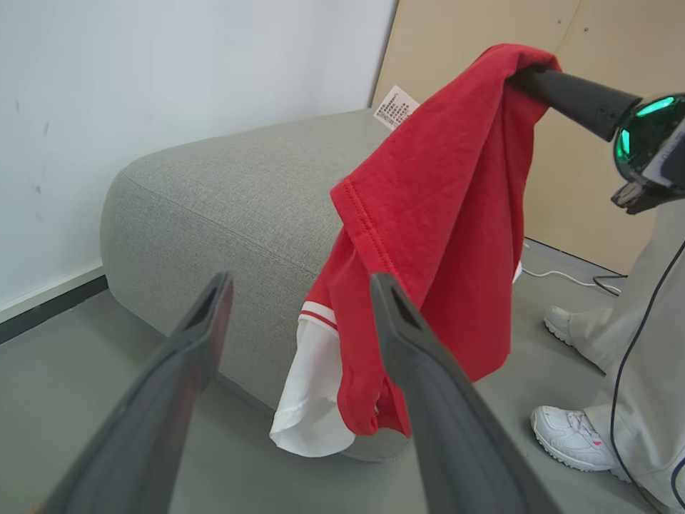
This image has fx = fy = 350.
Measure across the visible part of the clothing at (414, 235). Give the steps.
Physical span ≈ 13.2 cm
Edges: (343, 223), (519, 254)
Apparent span = √((519 − 343)² + (254 − 223)²) = 179 px
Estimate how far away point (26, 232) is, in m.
0.544
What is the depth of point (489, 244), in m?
0.237
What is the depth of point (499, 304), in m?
0.248
